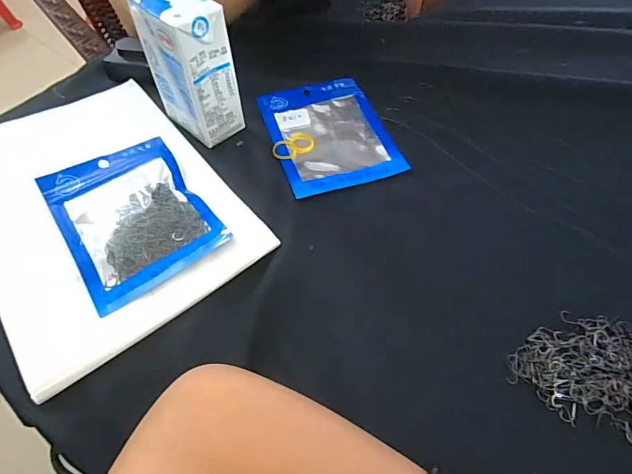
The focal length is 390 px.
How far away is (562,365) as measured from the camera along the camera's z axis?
0.24 metres

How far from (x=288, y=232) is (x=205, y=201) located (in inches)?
2.77

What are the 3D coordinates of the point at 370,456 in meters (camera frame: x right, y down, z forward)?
(0.024, 0.099, 0.177)

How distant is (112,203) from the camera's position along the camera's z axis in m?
0.30

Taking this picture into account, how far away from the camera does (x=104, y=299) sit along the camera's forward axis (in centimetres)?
25.4

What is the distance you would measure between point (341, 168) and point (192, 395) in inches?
8.36

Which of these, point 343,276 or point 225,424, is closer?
point 225,424

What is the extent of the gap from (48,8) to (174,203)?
0.55 meters

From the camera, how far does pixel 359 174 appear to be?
1.067 feet

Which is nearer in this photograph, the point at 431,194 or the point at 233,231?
the point at 233,231

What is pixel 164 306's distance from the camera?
0.838 ft

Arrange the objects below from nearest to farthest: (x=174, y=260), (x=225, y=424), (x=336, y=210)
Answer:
(x=225, y=424), (x=174, y=260), (x=336, y=210)

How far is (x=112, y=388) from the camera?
0.762 ft

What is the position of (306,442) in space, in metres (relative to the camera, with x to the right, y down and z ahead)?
(-0.004, 0.089, 0.172)

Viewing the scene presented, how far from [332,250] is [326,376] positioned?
0.09 m

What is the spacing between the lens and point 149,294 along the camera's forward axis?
259 millimetres

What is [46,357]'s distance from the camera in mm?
233

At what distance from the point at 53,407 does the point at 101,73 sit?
314mm

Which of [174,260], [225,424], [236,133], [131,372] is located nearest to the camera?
[225,424]

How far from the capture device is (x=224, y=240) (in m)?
0.28

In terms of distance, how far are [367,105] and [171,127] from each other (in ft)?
0.60

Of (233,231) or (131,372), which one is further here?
(233,231)

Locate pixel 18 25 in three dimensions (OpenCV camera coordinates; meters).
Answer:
(-1.299, -0.925, 1.718)
